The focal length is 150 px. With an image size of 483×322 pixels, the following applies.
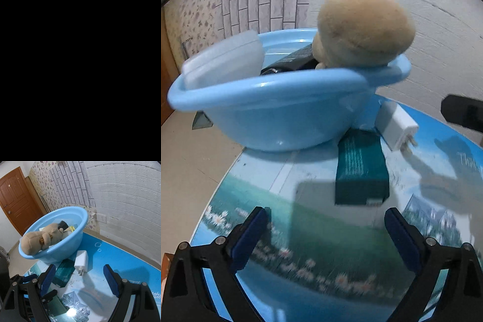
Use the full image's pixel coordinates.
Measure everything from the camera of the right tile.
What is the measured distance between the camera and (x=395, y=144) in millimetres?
154

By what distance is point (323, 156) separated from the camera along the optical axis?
0.483 feet

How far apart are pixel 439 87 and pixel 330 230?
0.707 meters

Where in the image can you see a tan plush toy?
(361,32)

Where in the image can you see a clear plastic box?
(225, 62)

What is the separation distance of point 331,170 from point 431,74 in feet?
2.108

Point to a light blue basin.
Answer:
(265, 111)

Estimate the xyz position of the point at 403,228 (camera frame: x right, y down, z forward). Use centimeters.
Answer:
(5.0, 4.1, 7.8)

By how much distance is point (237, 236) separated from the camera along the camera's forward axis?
0.069m

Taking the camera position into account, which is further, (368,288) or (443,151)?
(443,151)

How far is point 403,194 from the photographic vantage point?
12.9 cm

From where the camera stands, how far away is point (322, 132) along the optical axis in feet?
0.387

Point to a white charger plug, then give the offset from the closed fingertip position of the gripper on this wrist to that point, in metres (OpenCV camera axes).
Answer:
(397, 126), offset (0.077, -0.077, 0.014)

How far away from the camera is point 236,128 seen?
95 millimetres

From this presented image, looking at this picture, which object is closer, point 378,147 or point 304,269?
point 304,269

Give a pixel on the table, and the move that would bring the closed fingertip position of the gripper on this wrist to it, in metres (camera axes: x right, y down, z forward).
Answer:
[436,173], offset (0.136, -0.027, 0.018)

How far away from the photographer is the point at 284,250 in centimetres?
9.8

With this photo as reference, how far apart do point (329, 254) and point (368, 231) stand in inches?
1.39

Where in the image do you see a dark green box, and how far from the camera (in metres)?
[360, 166], 0.127 metres

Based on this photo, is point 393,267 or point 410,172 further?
point 410,172

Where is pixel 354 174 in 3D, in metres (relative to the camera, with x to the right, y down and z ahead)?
(0.027, 0.011, 0.123)

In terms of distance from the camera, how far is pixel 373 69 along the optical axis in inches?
2.93

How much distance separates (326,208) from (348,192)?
0.022 m
